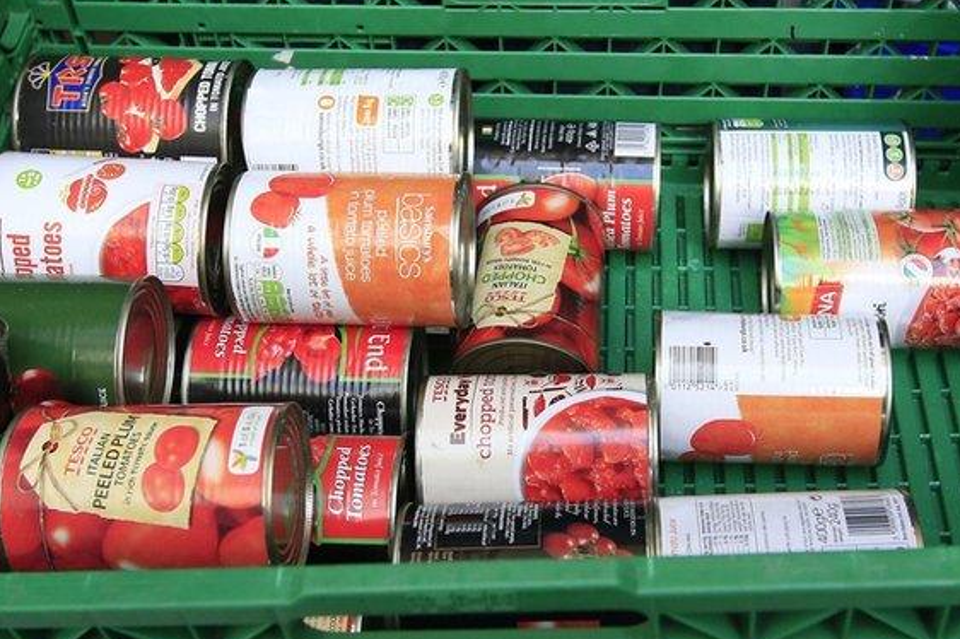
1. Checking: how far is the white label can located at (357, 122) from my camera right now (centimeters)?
73.5
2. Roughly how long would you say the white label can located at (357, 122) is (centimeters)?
10.5
